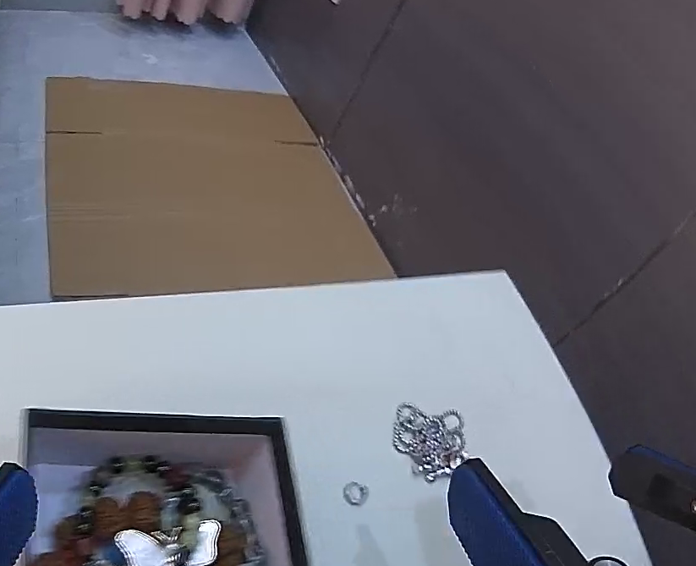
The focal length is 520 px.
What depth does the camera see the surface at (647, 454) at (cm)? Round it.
16
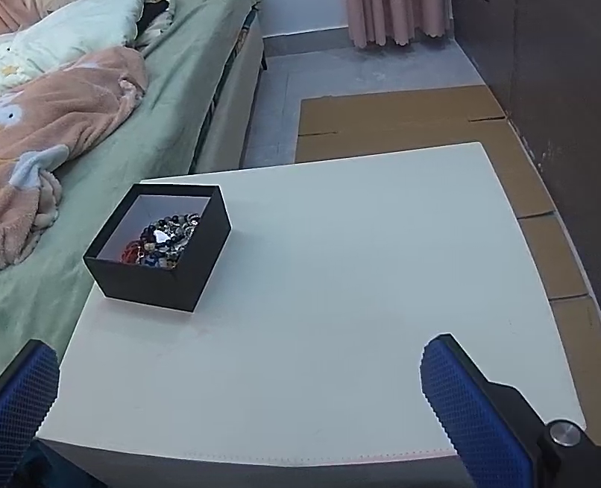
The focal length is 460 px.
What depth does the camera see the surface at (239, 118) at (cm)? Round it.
123
